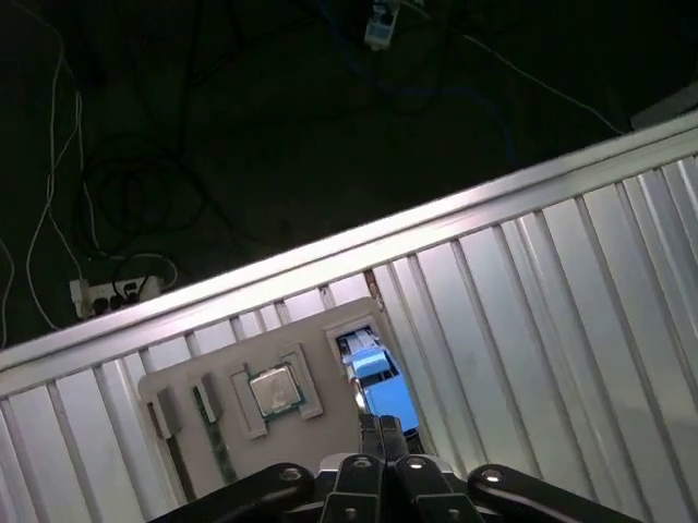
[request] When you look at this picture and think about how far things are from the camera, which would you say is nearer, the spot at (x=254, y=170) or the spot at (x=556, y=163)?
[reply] the spot at (x=556, y=163)
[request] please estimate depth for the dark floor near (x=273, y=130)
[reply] ~47.4 inches
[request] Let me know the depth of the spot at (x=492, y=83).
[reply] ~49.1 inches
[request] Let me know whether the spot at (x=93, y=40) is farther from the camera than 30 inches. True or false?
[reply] true
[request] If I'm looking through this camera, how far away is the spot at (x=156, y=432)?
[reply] ~12.9 inches
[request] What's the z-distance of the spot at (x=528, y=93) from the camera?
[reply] ~49.4 inches
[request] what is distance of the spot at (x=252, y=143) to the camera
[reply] ~47.3 inches
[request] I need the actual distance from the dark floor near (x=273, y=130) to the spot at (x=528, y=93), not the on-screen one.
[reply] ~29.5 inches
